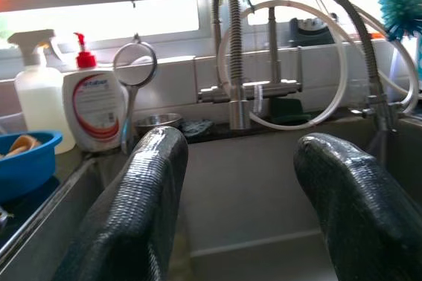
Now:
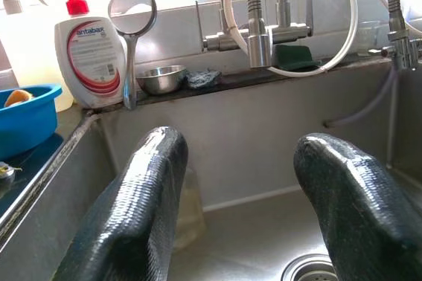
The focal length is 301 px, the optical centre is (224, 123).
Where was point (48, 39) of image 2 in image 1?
[57, 88]
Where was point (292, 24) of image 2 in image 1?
[282, 81]
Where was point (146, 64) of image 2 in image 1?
[146, 111]
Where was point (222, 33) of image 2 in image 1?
[216, 87]
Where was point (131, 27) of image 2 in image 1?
[133, 79]
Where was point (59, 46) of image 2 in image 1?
[66, 95]
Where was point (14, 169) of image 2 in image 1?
[7, 216]
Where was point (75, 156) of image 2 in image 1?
[67, 201]
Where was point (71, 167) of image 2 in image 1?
[62, 213]
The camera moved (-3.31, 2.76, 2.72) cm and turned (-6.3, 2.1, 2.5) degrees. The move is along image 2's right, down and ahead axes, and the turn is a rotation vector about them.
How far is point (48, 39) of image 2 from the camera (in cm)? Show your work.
Same point in image 1: (57, 88)
Lens distortion: small
With the camera's turn undone = (57, 88) rotated by (6.3, -2.1, -2.5) degrees = (37, 61)
Parallax in y = 61 - 39 = 22 px
Pixels from centre = 61 - 123 = -62 px
Depth = (focal length * move down - pixels from centre * move ahead) / parallax = (301 * 2.76 - (-62) * 2.72) / 22 = (830.76 - (-168.64)) / 22 = 999.4 / 22 = 45.4 cm
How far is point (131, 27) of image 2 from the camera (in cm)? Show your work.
Same point in image 1: (133, 79)
Lens distortion: small
With the camera's turn undone = (133, 79) rotated by (6.3, -2.1, -2.5) degrees = (116, 48)
Parallax in y = 48 - 27 = 21 px
Pixels from centre = 48 - 123 = -75 px
Depth = (focal length * move down - pixels from centre * move ahead) / parallax = (301 * 2.76 - (-75) * 2.72) / 21 = (830.76 - (-204)) / 21 = 1034.76 / 21 = 49.3 cm
